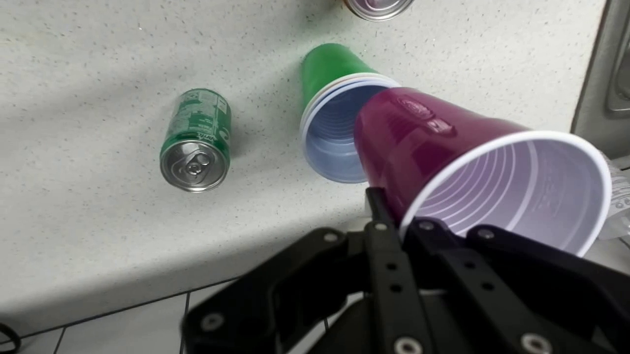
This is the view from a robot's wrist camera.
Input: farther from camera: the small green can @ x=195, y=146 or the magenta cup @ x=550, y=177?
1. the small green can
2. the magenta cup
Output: 1.
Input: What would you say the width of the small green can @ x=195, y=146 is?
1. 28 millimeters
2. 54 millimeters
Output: 2.
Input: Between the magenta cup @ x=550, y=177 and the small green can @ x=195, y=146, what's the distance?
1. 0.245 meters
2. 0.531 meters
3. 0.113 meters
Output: 1.
